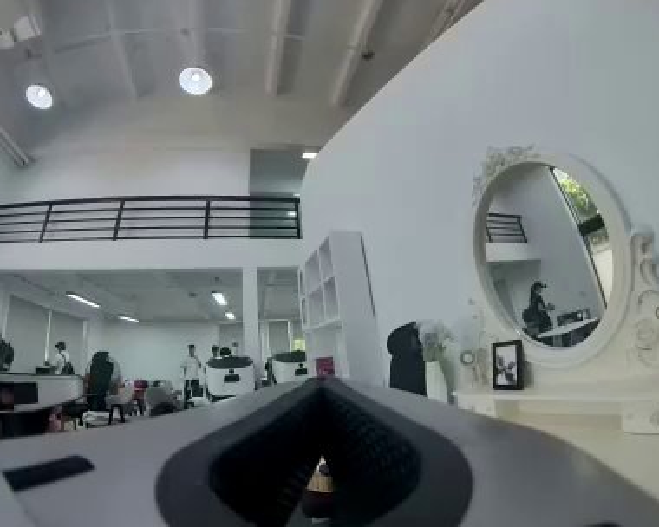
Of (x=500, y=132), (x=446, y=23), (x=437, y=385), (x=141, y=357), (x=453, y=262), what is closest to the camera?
(x=500, y=132)

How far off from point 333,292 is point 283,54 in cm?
517.7

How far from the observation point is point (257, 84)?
497.5 cm

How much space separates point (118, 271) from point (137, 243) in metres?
0.547

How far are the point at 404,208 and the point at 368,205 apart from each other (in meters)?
0.510

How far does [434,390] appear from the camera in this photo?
89.6cm

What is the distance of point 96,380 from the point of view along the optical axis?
2868 mm

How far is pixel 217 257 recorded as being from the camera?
3.939 m

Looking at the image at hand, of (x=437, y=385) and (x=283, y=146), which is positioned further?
(x=283, y=146)

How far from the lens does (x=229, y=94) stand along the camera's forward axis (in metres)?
5.168

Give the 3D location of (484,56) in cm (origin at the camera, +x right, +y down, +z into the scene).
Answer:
(61.8, -80.7, 77.5)

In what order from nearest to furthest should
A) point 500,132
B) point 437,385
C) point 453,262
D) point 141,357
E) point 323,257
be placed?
point 500,132 < point 437,385 < point 453,262 < point 323,257 < point 141,357

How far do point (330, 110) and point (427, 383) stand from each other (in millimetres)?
6371

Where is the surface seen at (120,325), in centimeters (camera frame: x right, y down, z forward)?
(-494.0, 150.2, 512.9)

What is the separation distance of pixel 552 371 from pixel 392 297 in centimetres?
100.4

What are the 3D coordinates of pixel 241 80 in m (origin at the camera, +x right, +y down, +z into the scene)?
(-1.887, -3.978, 4.793)

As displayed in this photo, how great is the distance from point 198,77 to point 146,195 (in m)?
2.322

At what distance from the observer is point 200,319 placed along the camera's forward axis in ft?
18.324

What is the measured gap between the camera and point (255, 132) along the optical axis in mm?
5060

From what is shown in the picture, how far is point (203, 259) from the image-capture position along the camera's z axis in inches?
152.66

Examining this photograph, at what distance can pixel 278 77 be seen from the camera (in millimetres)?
4800

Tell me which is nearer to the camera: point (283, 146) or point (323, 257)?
point (323, 257)
